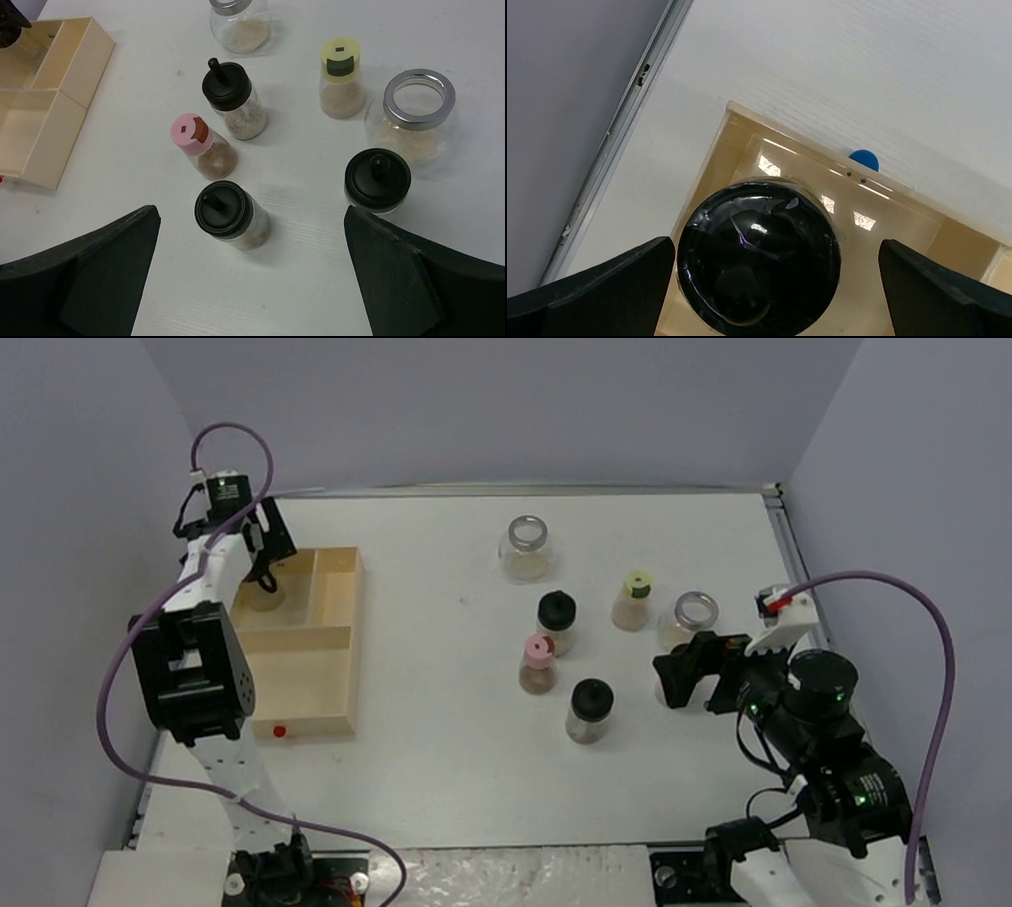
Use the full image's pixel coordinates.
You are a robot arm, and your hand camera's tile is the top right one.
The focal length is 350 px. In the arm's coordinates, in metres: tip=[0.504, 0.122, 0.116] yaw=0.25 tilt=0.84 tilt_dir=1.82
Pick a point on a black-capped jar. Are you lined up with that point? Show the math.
Black-capped jar: pixel (758, 261)
Where the gripper would land if lowered vertically: (775, 246)
Error right in the picture ≈ -0.004 m
Error up in the picture ≈ 0.001 m
Picture right, in the arm's axes = (cos(yaw), sin(yaw)) = (cos(0.25), sin(0.25)) = (0.969, 0.247)
Picture up, in the arm's axes = (-sin(yaw), cos(yaw)) = (-0.247, 0.969)
Move = error right * picture right + error up * picture up = -0.004 * (0.969, 0.247) + 0.001 * (-0.247, 0.969) = (-0.004, 0.000) m
Target = tip + move = (0.504, 0.122) + (-0.004, 0.000) = (0.500, 0.122) m
Length of the move = sqrt((-0.004)^2 + 0.000^2) = 0.004 m
Lined up (within 0.02 m)? 0.004 < 0.02, so yes
